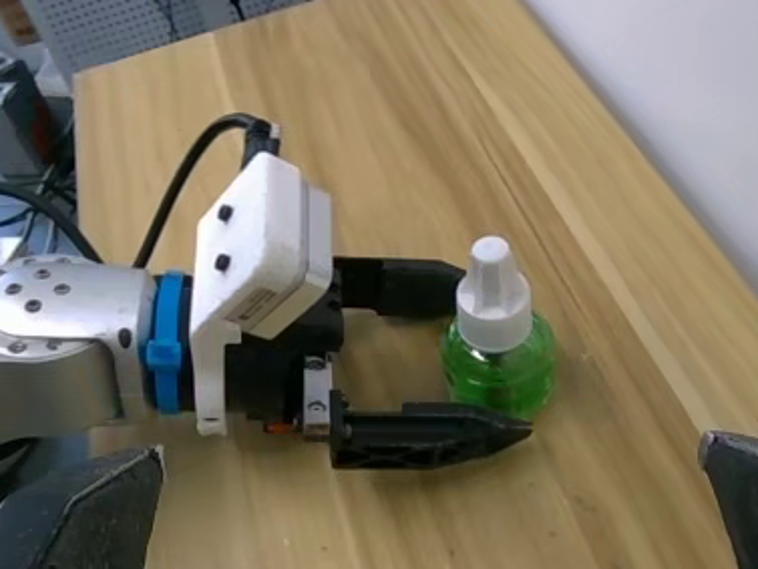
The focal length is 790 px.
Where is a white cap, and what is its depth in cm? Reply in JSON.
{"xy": [493, 296], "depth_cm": 27.6}
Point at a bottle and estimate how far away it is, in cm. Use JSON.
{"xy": [497, 344], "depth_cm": 28.8}
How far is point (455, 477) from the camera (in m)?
0.303
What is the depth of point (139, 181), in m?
0.451
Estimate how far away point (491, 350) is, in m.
0.290
